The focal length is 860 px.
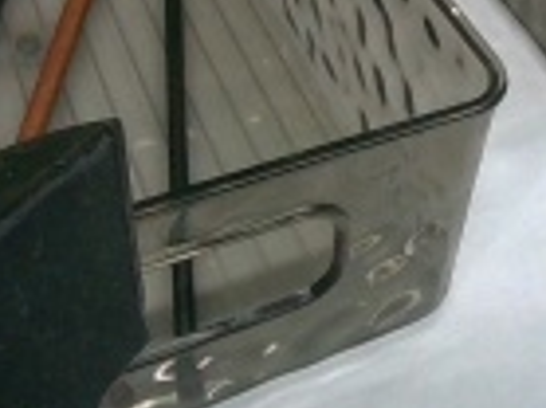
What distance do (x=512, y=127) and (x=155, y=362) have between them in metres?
0.130

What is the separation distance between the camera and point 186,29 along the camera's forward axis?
27.7 cm

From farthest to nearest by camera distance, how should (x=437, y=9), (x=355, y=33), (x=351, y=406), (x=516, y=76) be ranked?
(x=516, y=76) → (x=355, y=33) → (x=351, y=406) → (x=437, y=9)

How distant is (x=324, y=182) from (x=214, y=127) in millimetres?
105

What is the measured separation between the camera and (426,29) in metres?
0.181

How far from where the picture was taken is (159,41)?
27.3cm

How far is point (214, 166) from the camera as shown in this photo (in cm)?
24.3

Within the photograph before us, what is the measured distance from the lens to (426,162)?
159 millimetres

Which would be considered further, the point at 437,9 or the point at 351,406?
the point at 351,406

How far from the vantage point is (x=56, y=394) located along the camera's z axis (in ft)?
0.257

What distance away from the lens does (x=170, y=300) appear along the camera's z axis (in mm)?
218

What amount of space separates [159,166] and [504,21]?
0.125 metres

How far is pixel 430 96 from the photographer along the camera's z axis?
7.46 inches

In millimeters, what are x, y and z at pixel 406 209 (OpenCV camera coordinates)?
(27, 1, 169)

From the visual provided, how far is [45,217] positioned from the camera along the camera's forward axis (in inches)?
2.95

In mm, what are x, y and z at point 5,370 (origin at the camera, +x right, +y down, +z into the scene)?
(-19, 12, 71)

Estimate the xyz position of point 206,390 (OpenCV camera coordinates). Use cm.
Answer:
(-1.3, 3.9, 19.3)

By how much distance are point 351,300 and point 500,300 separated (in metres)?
0.049

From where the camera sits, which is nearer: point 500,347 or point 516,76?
point 500,347

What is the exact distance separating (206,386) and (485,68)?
0.089m

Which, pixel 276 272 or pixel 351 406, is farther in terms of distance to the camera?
pixel 276 272

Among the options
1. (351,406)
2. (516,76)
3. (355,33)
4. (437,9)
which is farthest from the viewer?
(516,76)

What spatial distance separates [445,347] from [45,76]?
0.135 meters
